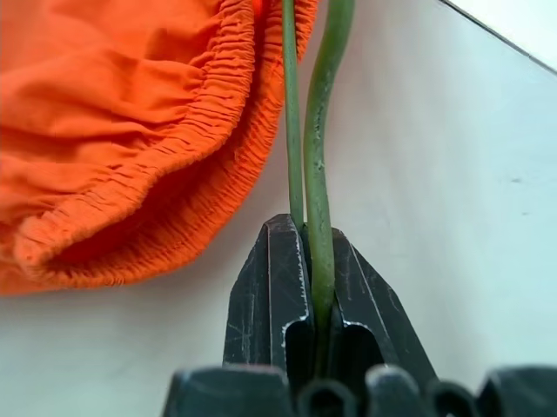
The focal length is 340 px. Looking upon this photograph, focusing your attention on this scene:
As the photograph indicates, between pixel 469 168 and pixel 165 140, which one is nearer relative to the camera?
pixel 165 140

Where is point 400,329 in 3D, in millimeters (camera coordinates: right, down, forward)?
(22, 21, 59)

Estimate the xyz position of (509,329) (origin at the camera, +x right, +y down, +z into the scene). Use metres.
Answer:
(0.089, 0.047, 0.129)

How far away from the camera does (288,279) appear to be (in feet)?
0.212

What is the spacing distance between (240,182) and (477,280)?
10.4 centimetres

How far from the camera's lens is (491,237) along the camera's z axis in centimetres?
14.5

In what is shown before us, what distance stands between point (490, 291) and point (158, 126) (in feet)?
0.453

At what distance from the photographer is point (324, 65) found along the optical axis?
2.53 inches

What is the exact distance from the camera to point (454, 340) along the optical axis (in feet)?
0.415

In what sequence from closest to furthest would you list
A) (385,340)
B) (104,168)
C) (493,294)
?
(385,340) < (104,168) < (493,294)

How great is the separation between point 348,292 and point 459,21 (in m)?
0.212

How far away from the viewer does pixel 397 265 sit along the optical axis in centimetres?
13.7

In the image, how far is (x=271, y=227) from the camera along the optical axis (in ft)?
0.256

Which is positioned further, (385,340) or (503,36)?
(503,36)

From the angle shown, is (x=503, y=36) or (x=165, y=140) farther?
(x=503, y=36)

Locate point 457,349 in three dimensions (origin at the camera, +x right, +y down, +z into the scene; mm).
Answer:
(67, 52, 125)

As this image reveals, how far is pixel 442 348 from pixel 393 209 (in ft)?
0.186

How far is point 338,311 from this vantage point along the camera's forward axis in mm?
61

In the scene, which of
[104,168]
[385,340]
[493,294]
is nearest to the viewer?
[385,340]

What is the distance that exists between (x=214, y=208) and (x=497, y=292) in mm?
116

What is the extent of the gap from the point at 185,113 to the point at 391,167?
0.313 ft

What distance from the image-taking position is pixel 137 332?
11.6 centimetres

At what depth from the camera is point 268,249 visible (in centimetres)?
7.2
